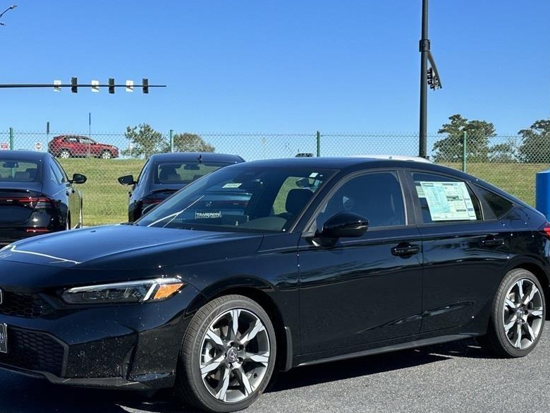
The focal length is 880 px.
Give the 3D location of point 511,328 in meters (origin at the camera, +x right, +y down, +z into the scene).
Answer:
(1.74, 0.90, 6.45)

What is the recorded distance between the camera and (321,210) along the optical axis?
5.53m

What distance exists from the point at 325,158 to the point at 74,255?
2.07 metres

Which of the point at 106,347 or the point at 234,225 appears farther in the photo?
the point at 234,225

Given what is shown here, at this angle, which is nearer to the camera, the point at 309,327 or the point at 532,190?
the point at 309,327

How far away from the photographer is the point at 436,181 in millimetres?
6259

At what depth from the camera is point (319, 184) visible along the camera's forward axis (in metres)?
5.67

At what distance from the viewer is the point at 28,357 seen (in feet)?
15.3

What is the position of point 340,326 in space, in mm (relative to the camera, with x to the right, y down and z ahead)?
(407, 739, 5398)

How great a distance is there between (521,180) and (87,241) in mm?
22728

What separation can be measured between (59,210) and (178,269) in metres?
6.46

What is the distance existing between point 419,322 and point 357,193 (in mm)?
955

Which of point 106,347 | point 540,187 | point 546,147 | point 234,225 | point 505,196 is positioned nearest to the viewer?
point 106,347

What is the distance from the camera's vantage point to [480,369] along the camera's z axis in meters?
6.14

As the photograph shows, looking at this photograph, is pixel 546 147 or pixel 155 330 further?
pixel 546 147

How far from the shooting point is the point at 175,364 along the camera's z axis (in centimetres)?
469

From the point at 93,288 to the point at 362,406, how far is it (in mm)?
1742

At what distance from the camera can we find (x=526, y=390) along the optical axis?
556cm

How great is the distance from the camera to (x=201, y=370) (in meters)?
4.78

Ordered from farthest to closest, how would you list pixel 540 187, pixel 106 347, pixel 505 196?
pixel 540 187
pixel 505 196
pixel 106 347

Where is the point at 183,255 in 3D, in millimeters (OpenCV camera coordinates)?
(-503, 272, 4831)

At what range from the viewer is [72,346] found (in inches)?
177

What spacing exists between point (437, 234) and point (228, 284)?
178cm
